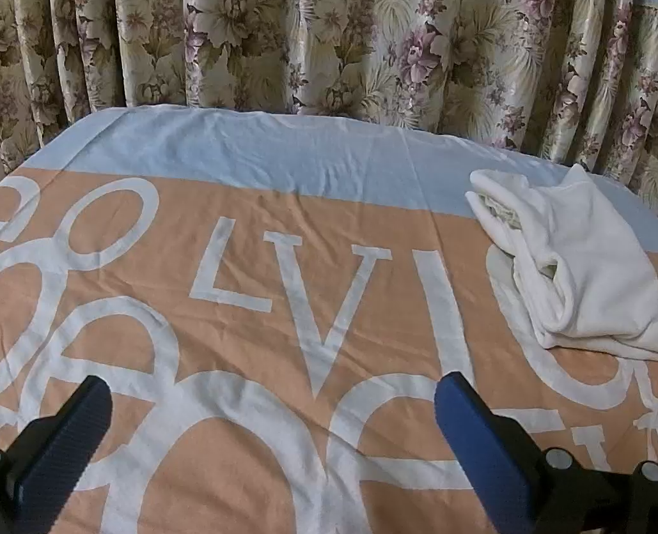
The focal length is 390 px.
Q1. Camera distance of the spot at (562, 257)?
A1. Roughly 11.1 inches.

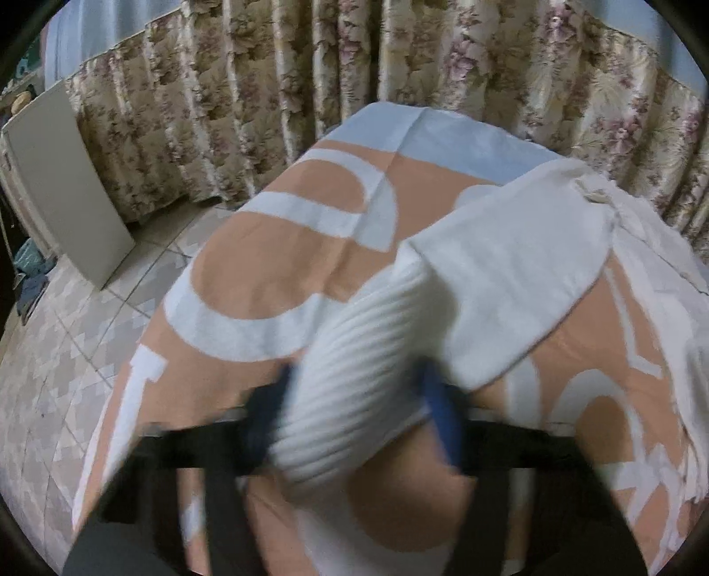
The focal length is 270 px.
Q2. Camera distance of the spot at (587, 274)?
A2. Roughly 6.6 inches.

